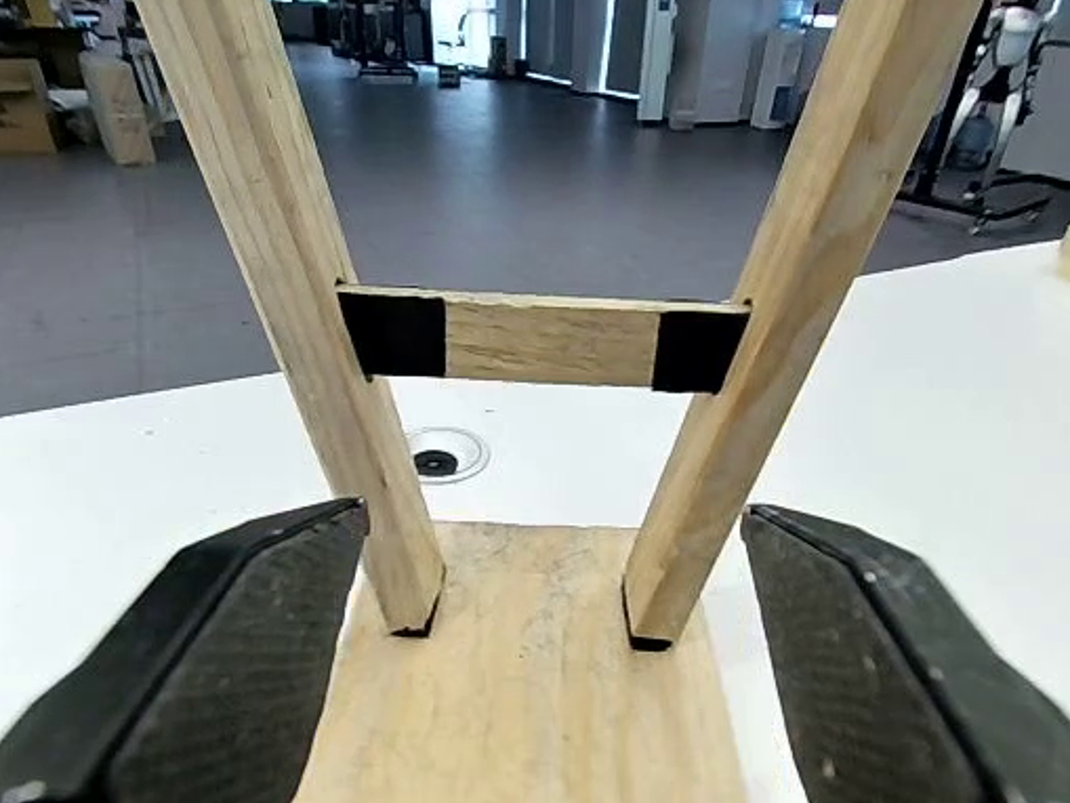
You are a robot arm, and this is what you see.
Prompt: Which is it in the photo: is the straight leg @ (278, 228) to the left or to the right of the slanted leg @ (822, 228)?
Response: left

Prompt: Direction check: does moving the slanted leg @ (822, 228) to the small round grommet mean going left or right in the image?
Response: left

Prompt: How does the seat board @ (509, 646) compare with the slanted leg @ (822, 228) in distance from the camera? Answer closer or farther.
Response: farther

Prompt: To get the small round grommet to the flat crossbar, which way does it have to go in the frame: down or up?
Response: up

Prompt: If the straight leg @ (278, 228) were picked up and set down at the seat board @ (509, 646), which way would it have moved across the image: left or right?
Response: right

